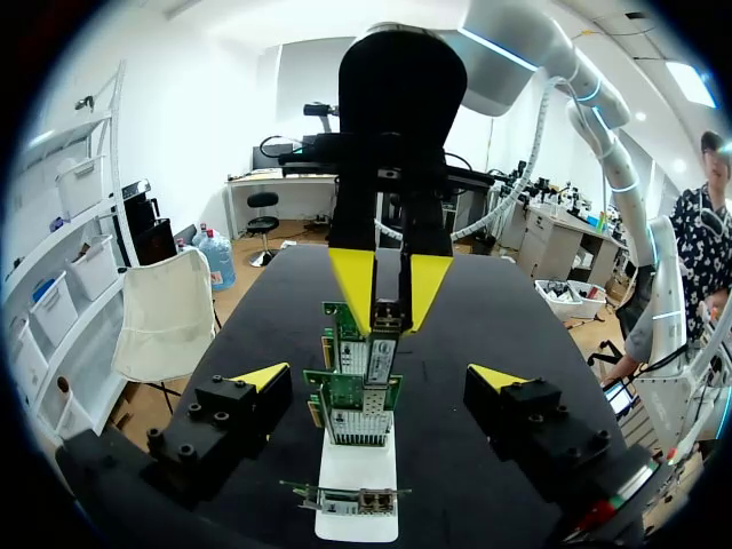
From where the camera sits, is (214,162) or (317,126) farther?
(317,126)

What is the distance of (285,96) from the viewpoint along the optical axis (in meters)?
2.268

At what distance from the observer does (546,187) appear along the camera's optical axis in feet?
5.286

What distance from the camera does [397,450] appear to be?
0.221 metres

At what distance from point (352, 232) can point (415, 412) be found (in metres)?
0.246

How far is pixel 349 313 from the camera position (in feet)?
0.706

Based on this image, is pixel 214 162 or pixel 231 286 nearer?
pixel 231 286

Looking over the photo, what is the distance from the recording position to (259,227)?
193.4 cm

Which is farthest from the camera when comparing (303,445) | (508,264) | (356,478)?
(508,264)

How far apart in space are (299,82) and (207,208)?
6.310 ft

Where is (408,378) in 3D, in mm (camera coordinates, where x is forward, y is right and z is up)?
(313, 44, -136)

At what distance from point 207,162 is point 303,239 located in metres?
1.457

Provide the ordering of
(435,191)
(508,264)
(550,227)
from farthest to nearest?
(550,227) → (508,264) → (435,191)

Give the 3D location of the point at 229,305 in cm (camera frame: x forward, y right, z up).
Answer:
(156.9, -111.7, -19.7)

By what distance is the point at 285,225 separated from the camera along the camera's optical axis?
3002mm

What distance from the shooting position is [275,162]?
2679 mm

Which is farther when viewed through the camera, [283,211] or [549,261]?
[283,211]

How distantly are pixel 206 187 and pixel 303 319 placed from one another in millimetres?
2499

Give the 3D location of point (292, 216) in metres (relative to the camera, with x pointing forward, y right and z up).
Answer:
(3.037, -1.146, 0.854)

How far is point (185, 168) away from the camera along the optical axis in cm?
156.0

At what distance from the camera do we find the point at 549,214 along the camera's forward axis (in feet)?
5.015

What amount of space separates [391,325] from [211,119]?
9.475 ft

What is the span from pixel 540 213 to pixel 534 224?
0.408 ft
